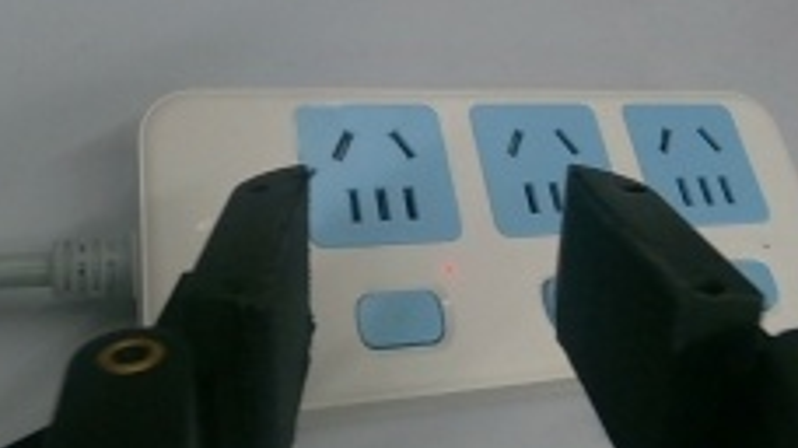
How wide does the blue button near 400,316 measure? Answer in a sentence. It's about 11 mm across.
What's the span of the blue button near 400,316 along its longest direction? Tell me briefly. 18 mm end to end.
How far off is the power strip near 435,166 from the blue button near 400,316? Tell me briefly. Straight line: 36 mm.
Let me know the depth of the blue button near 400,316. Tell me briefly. Depth: 155 mm.
